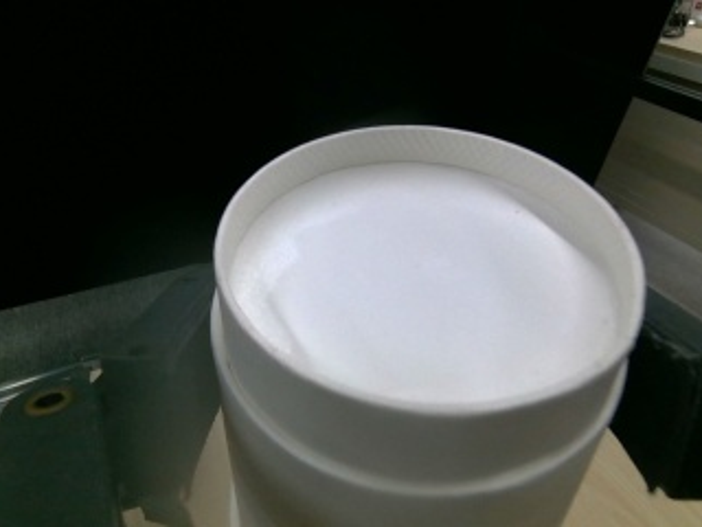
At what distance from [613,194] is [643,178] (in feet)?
0.40

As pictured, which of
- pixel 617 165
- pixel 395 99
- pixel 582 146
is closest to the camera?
pixel 395 99

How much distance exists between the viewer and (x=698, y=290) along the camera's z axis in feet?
5.12

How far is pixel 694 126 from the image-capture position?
4.151 ft

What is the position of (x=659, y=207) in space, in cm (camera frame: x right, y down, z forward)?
(92.5, -16.8, 141.1)

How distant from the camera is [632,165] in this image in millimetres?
1451

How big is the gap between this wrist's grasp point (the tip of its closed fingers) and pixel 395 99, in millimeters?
925

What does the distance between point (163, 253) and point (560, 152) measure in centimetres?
96.9

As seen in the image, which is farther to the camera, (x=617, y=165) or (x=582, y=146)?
(x=617, y=165)

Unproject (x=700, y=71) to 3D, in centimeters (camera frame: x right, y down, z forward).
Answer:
(87.8, -48.2, 117.5)

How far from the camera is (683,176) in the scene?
1.32 metres

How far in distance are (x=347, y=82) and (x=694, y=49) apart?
96.3 cm

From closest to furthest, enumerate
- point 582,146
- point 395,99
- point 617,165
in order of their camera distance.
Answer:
point 395,99
point 582,146
point 617,165

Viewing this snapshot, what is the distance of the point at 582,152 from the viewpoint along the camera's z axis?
113.0cm

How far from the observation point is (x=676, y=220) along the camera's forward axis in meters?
1.37

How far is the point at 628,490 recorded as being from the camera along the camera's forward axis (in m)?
0.41

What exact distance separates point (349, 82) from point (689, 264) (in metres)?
1.43

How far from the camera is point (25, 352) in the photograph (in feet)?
4.60

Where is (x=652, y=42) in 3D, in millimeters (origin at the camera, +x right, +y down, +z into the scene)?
(650, -476, 1011)

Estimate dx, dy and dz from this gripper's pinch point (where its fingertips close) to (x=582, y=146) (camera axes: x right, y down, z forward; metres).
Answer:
(0.538, -0.285, 1.006)

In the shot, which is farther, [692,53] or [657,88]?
[692,53]

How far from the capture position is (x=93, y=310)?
1546mm

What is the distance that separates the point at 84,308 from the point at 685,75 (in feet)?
6.14

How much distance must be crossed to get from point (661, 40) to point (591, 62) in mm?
484
